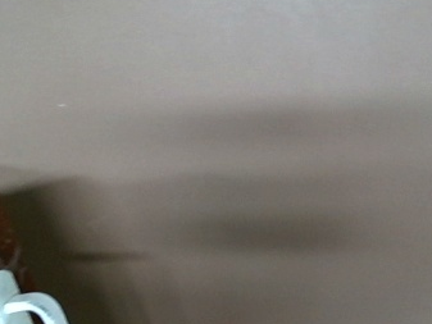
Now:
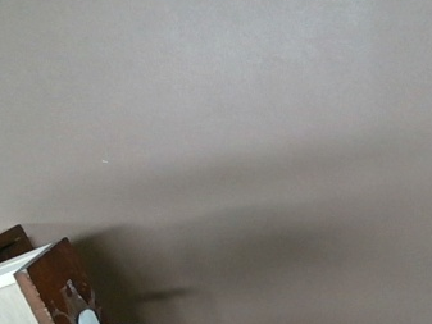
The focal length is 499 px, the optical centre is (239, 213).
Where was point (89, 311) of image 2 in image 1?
[4, 272]
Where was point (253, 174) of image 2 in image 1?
[221, 140]
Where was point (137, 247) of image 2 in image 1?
[91, 203]
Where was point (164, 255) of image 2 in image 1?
[119, 215]
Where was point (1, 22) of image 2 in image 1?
out of view
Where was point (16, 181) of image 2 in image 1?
out of view
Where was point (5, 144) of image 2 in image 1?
out of view
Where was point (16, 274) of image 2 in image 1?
out of view
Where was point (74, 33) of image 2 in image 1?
out of view
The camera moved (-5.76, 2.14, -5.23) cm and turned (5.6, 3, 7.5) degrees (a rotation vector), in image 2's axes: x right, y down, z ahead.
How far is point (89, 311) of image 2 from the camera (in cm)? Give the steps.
In image 1: (4, 272)
Lens distortion: small
Without the rotation = (4, 272) rotated by (-5.6, -3, -7.5) degrees = (-20, 358)
Shift in x = -20 - 89 = -109 px
Pixels from centre = -20 - 239 = -259 px
Depth = (focal length × move right - pixels from centre × move ahead) / shift = (499 × (-5.76) - (-259) × (-5.23)) / (-109) = (-2874.24 - 1354.57) / (-109) = -4228.81 / (-109) = 38.8 cm
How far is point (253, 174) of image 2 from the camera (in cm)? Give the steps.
In image 1: (221, 140)
Lens distortion: small
Without the rotation = (221, 140) rotated by (-5.6, -3, -7.5) degrees = (189, 194)
Shift in x = 189 - 253 = -64 px
Pixels from centre = 189 - 239 = -50 px
Depth = (focal length × move right - pixels from centre × move ahead) / shift = (499 × (-5.76) - (-50) × (-5.23)) / (-64) = (-2874.24 - 261.5) / (-64) = -3135.74 / (-64) = 49.0 cm
